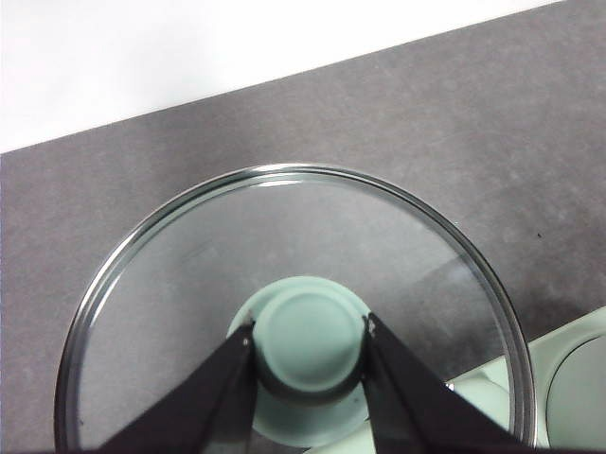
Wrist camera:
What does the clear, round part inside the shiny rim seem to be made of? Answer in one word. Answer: Glass
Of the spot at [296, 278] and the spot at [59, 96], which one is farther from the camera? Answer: The spot at [59, 96]
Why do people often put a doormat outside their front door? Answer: It lets people wipe dirt and water off their shoes before they come inside.
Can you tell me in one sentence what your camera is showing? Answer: I see a round, see-through lid with a pale green knob above a dark grey surface, with my dark gripper fingers at the knob and some pale green items at the lower right.
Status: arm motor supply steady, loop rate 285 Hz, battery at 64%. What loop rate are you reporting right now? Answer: My loop rate is 285 Hz.
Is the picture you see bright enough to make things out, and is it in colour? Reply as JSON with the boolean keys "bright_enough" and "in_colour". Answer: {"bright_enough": true, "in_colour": true}
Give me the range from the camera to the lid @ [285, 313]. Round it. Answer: About 11 centimeters
